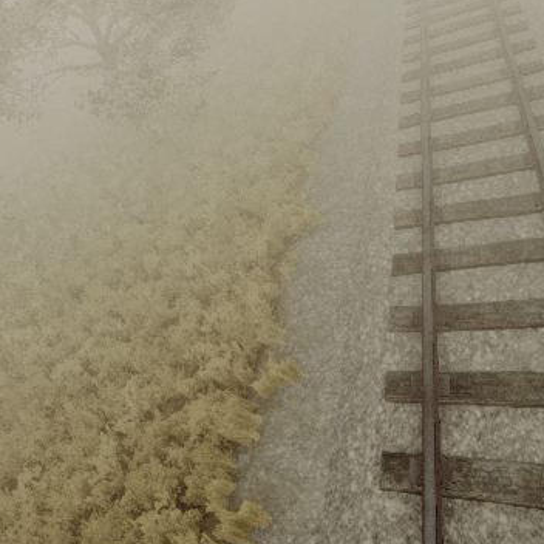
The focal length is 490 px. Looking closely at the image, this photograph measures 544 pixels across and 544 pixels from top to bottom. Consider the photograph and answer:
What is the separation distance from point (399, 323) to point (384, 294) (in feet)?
2.10

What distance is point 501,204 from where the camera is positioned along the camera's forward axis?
7709mm

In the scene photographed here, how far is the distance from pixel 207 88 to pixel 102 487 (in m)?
14.9

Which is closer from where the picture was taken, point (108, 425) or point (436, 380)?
point (436, 380)

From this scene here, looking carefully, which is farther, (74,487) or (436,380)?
(74,487)

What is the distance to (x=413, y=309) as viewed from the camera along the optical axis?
670 centimetres

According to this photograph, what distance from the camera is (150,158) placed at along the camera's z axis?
14.6 metres

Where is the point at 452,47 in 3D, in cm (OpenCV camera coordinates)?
(394, -506, 1213)

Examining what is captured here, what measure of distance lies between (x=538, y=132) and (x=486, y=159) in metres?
1.01

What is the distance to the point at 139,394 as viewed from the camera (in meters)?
7.62

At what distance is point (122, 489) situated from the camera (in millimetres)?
6730

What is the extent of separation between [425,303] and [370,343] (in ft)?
2.74

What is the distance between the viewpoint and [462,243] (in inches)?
292

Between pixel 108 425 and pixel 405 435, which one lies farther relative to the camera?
pixel 108 425

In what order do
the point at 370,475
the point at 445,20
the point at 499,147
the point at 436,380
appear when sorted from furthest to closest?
the point at 445,20 > the point at 499,147 > the point at 436,380 > the point at 370,475

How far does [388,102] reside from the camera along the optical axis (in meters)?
11.3

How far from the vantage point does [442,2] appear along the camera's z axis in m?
14.4

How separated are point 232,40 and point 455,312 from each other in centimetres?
1724

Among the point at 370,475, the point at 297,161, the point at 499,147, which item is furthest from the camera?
the point at 297,161

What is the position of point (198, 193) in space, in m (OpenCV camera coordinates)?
(-1.82, -1.85, 11.75)

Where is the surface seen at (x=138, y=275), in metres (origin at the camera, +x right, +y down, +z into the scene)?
(-2.96, 0.09, 10.48)

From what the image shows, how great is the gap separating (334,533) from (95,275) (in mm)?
8017

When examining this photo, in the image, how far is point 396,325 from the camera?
660cm
